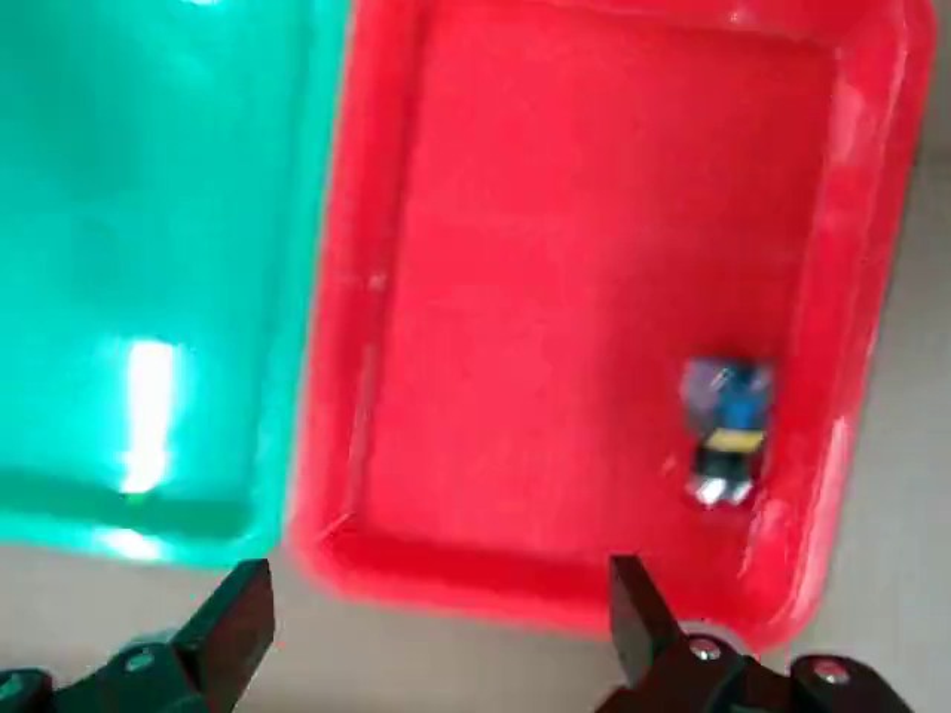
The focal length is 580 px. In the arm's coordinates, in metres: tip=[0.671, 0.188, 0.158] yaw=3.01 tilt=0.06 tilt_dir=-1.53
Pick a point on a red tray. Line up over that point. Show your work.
Red tray: at (443, 572)
Going straight down, the gripper lands at: (465, 445)
Offset right in the image: about -0.011 m
Offset up in the image: about -0.061 m
Image right, in the arm's axes = (cos(yaw), sin(yaw)) = (cos(3.01), sin(3.01)) = (-0.991, 0.131)
Image up, in the arm's axes = (-sin(yaw), cos(yaw)) = (-0.131, -0.991)
Move = offset right * image right + offset up * image up = -0.011 * (-0.991, 0.131) + (-0.061) * (-0.131, -0.991) = (0.019, 0.059) m
New position = tip + move = (0.671, 0.188) + (0.019, 0.059) = (0.690, 0.247) m
Distance to move = sqrt(0.019^2 + 0.059^2) = 0.062 m
Lined up before moving (within 0.02 m)? 0.062 >= 0.02, so no
